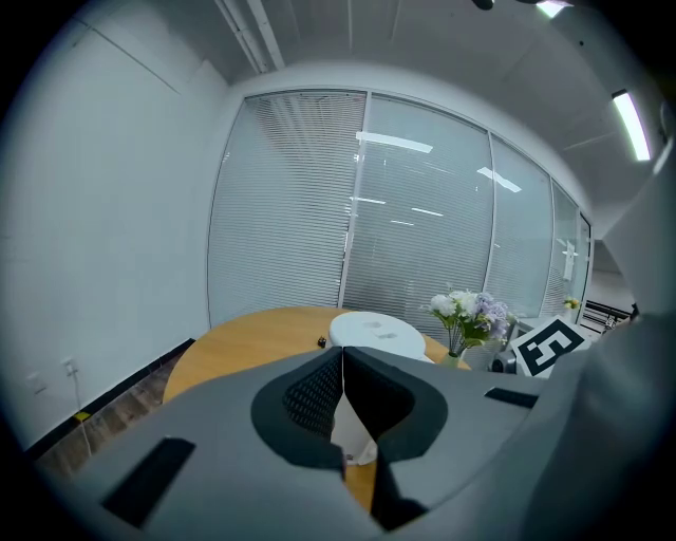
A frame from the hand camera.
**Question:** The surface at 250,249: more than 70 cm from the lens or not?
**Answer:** Yes.

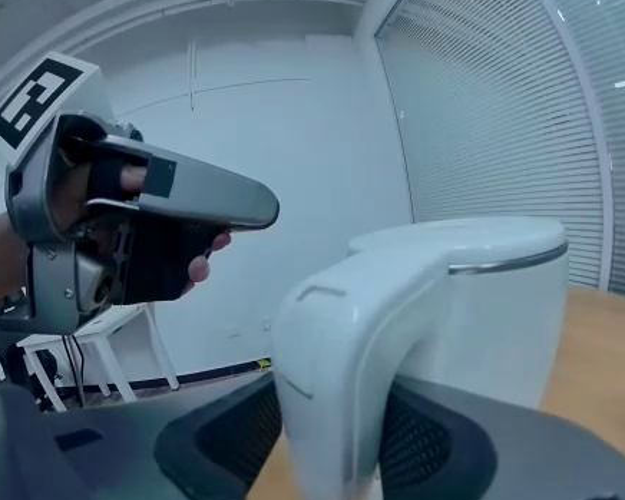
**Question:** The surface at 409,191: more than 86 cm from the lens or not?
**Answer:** Yes.

